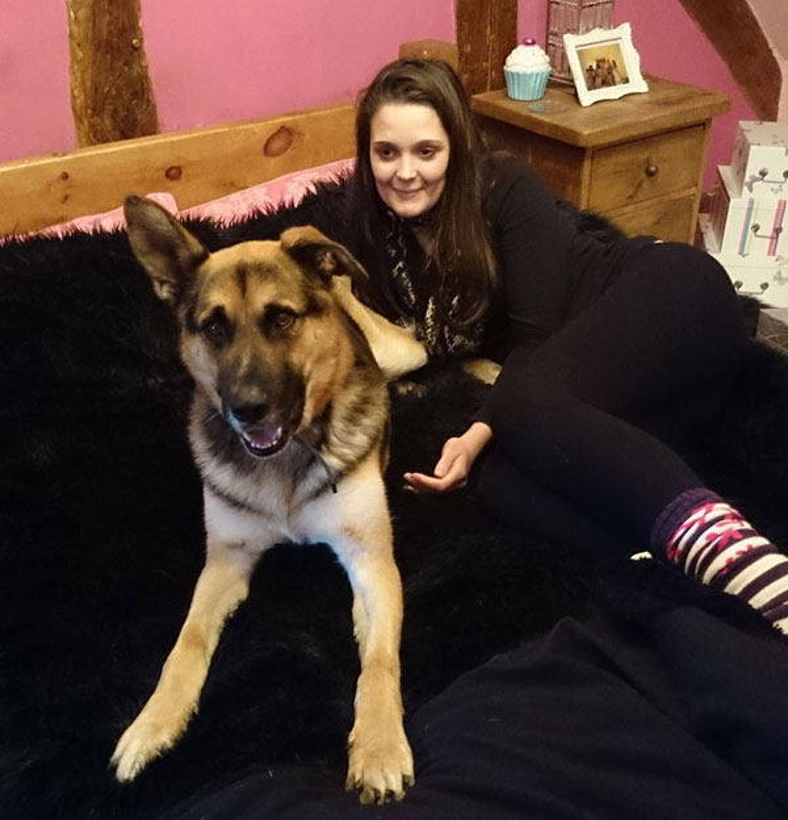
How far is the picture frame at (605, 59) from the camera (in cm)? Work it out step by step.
Endpoints: (597, 28), (614, 100)
Physical size ≈ 24.6 cm
Size in the image = √((614 − 597)² + (100 − 28)²) = 74 px
Focal length ≈ 810 px
Distance from the camera = focal length × physical size / size in the image = 810 × 24.6 / 74 = 269.3 cm
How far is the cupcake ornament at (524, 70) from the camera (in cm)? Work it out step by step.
Endpoints: (527, 39), (527, 101)
Physical size ≈ 20.6 cm
Size in the image = 101 − 39 = 62 px
Distance from the camera = focal length × physical size / size in the image = 810 × 20.6 / 62 = 269.1 cm
